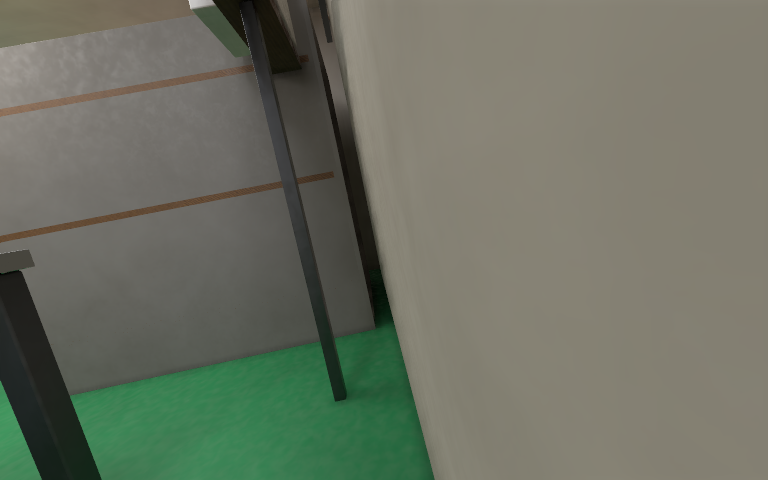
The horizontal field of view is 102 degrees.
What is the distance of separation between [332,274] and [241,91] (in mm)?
1127

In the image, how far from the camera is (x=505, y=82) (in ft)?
0.262

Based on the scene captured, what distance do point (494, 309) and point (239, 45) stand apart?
5.929ft

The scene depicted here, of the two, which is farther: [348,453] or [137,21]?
[137,21]

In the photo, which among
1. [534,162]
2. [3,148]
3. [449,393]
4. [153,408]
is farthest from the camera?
[3,148]

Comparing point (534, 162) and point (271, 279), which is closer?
point (534, 162)

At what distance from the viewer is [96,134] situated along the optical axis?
167.3 centimetres

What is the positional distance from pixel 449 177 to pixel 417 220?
0.384 ft

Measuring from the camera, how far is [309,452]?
107.2cm

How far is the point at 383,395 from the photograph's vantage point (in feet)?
4.247

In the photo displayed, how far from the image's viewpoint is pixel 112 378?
6.114 feet

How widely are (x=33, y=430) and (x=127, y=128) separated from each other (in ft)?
4.945

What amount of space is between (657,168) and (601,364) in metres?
0.042

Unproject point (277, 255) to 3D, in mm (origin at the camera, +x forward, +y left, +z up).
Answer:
(1832, 624, -91)

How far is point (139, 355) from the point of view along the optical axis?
1856mm

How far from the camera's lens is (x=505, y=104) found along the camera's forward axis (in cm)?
8.2

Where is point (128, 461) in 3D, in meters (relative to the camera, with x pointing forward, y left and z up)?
(1.204, 0.984, -0.853)

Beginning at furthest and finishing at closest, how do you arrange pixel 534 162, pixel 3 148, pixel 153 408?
pixel 3 148
pixel 153 408
pixel 534 162

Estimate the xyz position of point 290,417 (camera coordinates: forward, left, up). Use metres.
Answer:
(1.272, 0.381, -0.722)

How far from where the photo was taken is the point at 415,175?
23.0 centimetres

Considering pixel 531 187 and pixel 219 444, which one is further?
pixel 219 444

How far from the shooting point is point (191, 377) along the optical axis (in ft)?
5.860

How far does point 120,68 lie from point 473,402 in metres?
2.269
